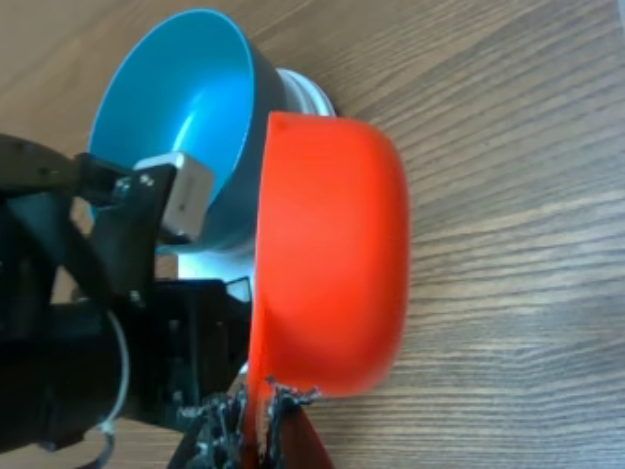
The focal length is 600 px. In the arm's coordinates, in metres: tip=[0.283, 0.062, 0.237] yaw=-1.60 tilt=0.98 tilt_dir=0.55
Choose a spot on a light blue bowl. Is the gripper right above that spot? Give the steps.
Light blue bowl: at (195, 89)
Going straight down, the gripper lands at: (602, 423)
Gap right in the picture: about -0.233 m
Gap up in the picture: about 0.239 m
Picture right, in the arm's axes = (cos(yaw), sin(yaw)) = (cos(-1.60), sin(-1.60)) = (-0.029, -1.000)
Picture up, in the arm's axes = (-sin(yaw), cos(yaw)) = (1.000, -0.029)
Move = gap right * picture right + gap up * picture up = -0.233 * (-0.029, -1.000) + 0.239 * (1.000, -0.029) = (0.246, 0.226) m
New position = tip + move = (0.283, 0.062) + (0.246, 0.226) = (0.529, 0.288) m
Length of the move = sqrt(0.246^2 + 0.226^2) = 0.334 m
Lined up (within 0.02 m)? 0.334 >= 0.02, so no
